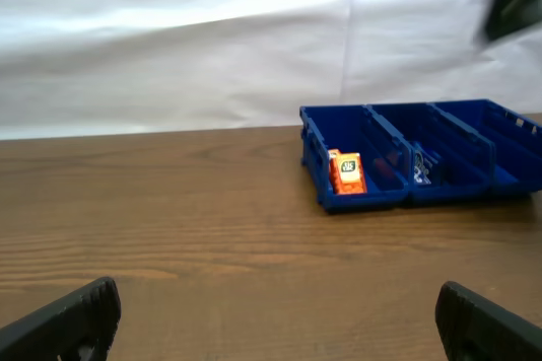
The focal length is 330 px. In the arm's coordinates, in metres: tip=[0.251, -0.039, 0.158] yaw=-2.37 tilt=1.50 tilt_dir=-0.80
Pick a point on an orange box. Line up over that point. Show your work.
Orange box: at (346, 169)
Where the gripper would land: below the picture
Offset right in the picture ≈ 0.074 m
Offset up in the picture ≈ 0.290 m
Picture right, in the arm's axes = (cos(yaw), sin(yaw)) = (cos(-2.37), sin(-2.37)) = (-0.717, -0.697)
Picture up, in the arm's axes = (-sin(yaw), cos(yaw)) = (0.697, -0.717)
Move = offset right × picture right + offset up × picture up = 0.074 × (-0.717, -0.697) + 0.290 × (0.697, -0.717) = (0.149, -0.260) m
New position = tip + move = (0.251, -0.039) + (0.149, -0.260) = (0.400, -0.299) m
Length of the move = √(0.149² + (-0.260)²) = 0.300 m
Lined up already (within 0.02 m)? 0.300 ≥ 0.02, so no
